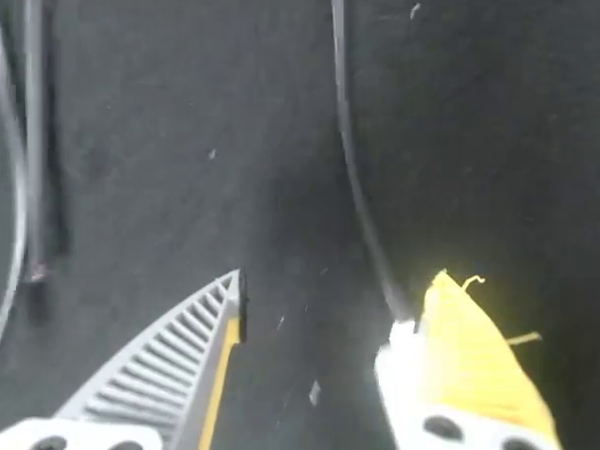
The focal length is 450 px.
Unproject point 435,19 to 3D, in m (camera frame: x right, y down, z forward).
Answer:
(0.046, -0.070, 0.154)

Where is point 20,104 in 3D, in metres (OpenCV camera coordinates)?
(-0.096, -0.041, 0.152)

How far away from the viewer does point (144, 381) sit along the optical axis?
88mm

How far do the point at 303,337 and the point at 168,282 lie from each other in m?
0.050

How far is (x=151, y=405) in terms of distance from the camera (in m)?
0.083

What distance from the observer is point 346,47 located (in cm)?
15.3

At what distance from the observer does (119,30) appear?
152 mm

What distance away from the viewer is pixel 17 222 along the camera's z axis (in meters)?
0.152

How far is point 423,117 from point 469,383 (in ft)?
0.312

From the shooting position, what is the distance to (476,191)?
0.511ft

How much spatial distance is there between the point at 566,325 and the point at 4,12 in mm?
221

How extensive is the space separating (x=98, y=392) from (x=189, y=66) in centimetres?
11.0

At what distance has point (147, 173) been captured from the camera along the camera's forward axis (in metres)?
0.153

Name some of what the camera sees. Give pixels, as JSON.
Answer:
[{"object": "cord", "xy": [351, 158]}]

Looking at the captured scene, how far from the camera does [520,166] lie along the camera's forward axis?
15.6cm
